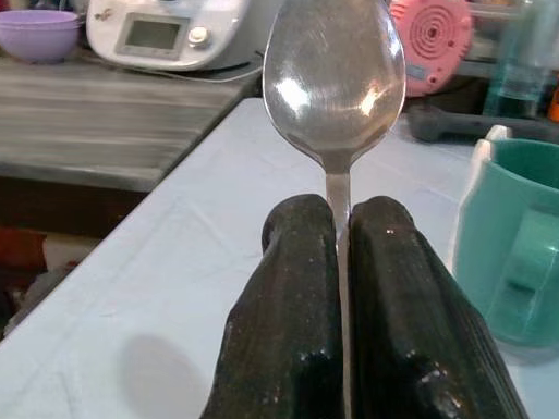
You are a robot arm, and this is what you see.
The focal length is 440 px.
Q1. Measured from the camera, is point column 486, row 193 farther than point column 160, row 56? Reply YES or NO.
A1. NO.

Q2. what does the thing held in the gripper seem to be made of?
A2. it seems to be made of shiny metal.

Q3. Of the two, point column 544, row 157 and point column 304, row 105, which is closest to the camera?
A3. point column 304, row 105

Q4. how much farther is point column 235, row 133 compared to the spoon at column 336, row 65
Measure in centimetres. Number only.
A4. 40.4

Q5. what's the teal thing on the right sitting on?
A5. the white tabletop

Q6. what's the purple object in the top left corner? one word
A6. bowl

